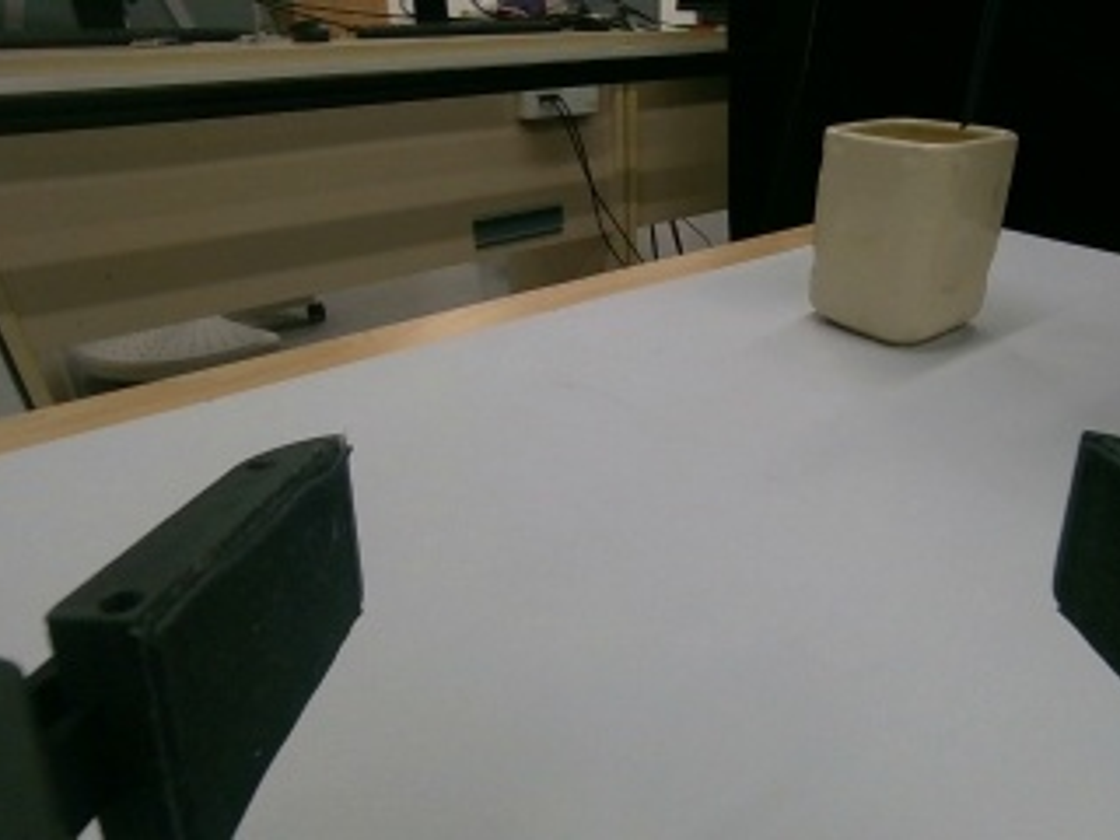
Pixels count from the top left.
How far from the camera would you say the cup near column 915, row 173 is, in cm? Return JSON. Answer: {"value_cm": 37.0}
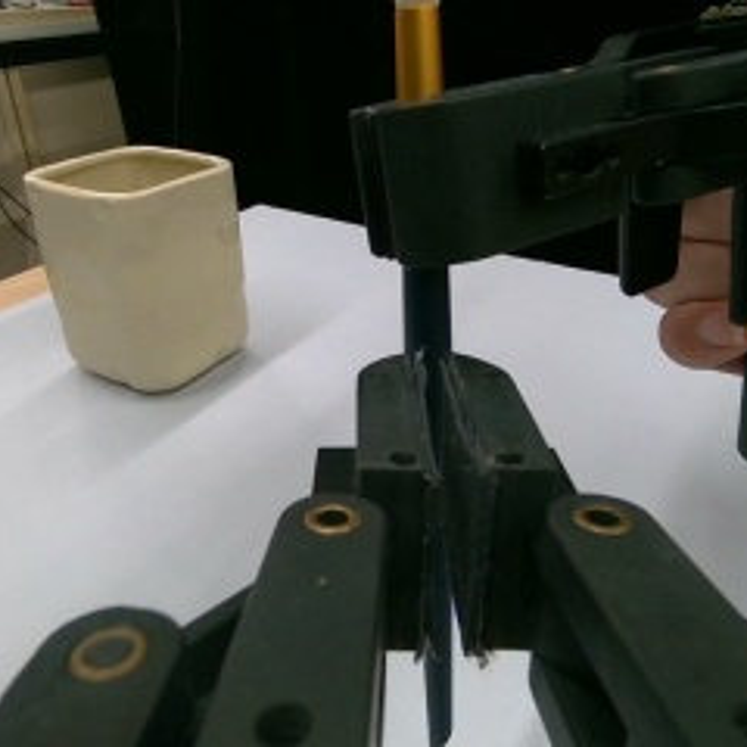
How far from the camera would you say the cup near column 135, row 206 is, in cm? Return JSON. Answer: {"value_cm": 29.6}
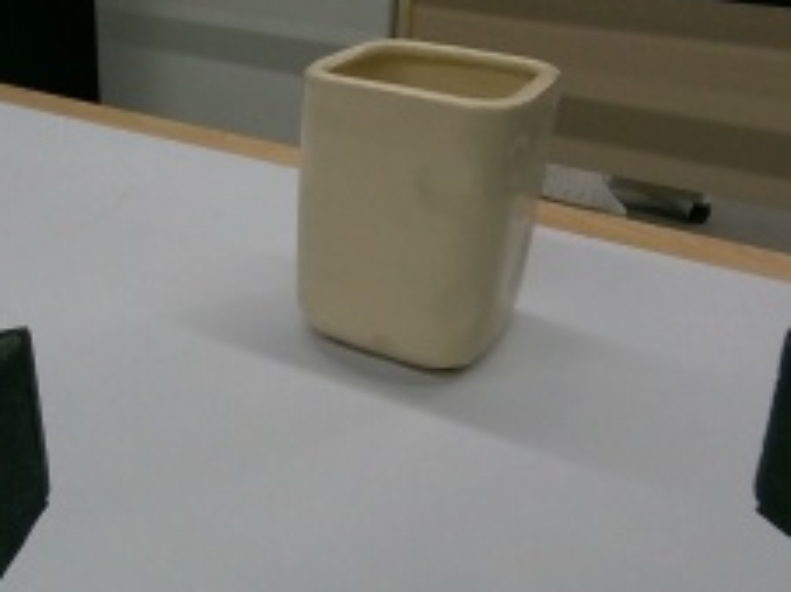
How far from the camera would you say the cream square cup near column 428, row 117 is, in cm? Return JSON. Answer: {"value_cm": 24.5}
